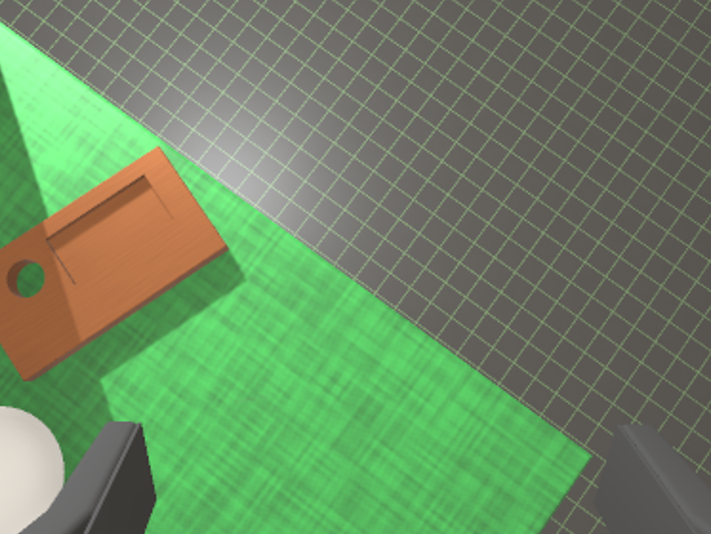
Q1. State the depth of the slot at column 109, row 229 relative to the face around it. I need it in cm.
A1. 0.4

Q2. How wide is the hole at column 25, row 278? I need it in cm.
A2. 2.1

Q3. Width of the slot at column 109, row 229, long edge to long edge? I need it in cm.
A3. 3.1

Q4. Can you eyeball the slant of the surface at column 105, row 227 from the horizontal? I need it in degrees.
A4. 0

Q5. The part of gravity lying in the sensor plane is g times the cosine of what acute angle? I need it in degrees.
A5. 80

